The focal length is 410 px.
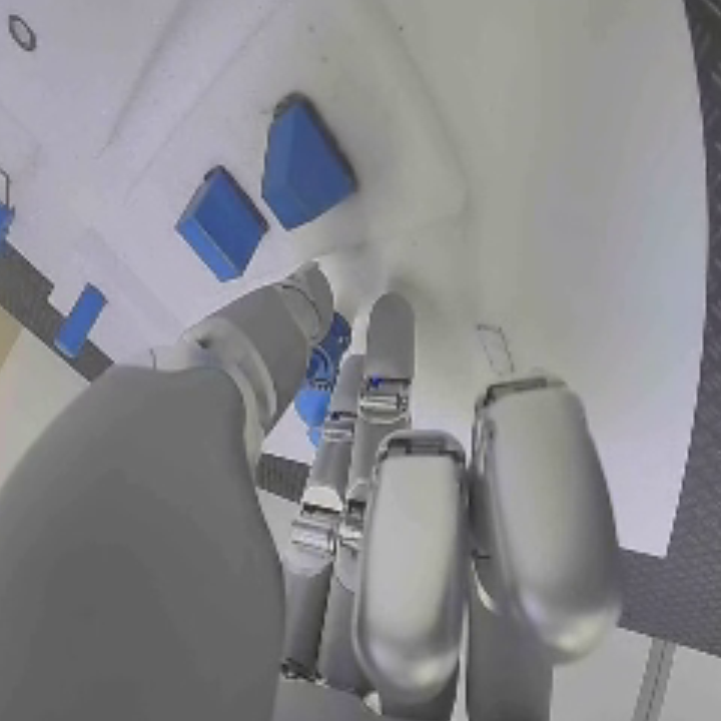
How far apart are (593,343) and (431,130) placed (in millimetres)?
66

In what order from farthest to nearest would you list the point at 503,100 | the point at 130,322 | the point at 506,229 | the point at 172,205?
the point at 130,322 → the point at 172,205 → the point at 506,229 → the point at 503,100

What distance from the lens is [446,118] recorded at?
8.5 cm

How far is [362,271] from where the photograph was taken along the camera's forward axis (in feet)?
0.429

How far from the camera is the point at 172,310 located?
0.212 meters

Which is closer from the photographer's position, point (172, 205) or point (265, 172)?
point (265, 172)

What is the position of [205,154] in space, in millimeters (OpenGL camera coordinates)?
(-41, 48, -107)

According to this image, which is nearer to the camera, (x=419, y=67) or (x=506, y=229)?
(x=419, y=67)

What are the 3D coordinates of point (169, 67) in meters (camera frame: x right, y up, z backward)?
(-0.045, 0.064, -0.091)

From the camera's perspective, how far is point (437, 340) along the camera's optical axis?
141 mm

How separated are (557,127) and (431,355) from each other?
81mm

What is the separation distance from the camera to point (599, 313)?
0.342 feet

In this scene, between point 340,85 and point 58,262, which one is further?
point 58,262

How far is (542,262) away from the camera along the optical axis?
10.2cm

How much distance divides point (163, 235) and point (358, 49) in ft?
0.376

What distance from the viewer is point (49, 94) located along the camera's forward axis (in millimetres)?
109

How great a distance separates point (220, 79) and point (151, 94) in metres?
0.029

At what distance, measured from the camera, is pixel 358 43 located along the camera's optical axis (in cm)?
7.3

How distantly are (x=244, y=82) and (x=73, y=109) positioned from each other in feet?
0.255

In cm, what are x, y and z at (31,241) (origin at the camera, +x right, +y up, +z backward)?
(-22.8, 7.9, -22.7)

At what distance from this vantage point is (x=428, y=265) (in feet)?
0.388

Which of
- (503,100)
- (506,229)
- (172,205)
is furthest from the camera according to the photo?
(172,205)
